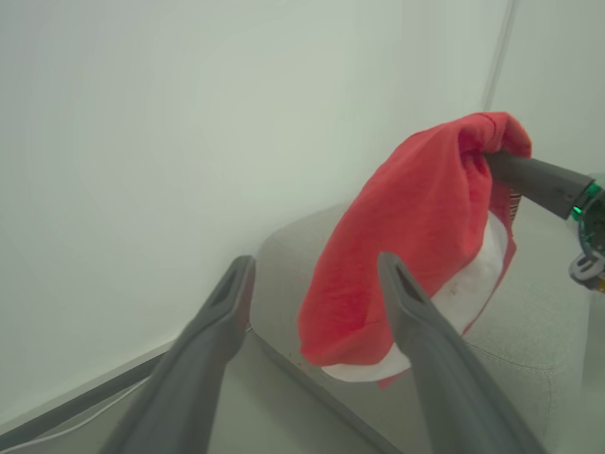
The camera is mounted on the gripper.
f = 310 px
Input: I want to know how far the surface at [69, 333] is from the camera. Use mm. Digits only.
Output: 542
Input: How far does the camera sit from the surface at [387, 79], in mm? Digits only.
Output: 916
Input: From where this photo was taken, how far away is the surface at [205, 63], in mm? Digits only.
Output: 553
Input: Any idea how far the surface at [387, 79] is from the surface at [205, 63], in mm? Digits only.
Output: 577
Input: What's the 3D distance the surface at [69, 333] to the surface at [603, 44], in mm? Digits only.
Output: 1654
